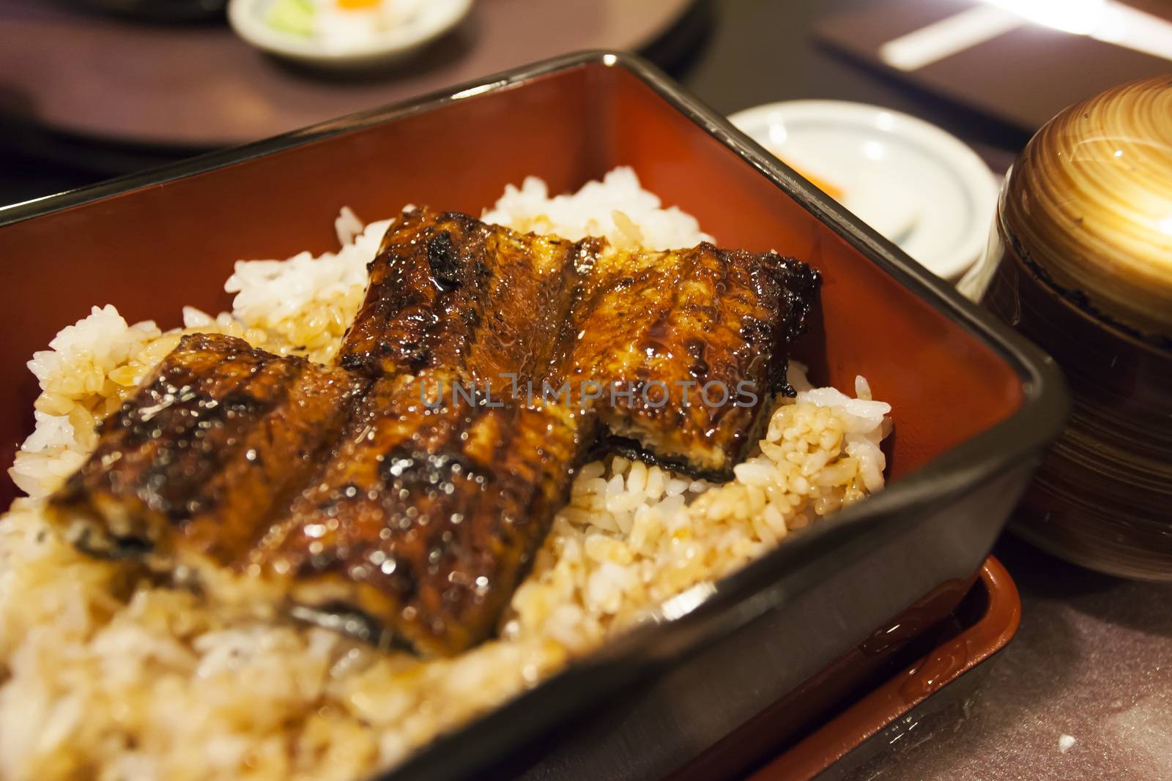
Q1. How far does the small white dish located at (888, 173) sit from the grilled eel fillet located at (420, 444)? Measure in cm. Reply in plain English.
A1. Close to 20.4 centimetres.

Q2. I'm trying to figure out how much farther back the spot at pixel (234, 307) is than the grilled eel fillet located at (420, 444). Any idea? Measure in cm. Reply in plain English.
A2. Approximately 5.7 centimetres.

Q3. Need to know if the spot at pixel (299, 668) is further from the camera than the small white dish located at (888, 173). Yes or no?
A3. no

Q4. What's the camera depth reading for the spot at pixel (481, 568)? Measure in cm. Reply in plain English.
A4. About 15.4 centimetres from the camera.

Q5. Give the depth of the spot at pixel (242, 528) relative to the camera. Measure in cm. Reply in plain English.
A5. 15.8 centimetres or so.

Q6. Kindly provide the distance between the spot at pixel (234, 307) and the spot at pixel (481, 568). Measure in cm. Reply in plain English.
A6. It comes to 10.1 centimetres.

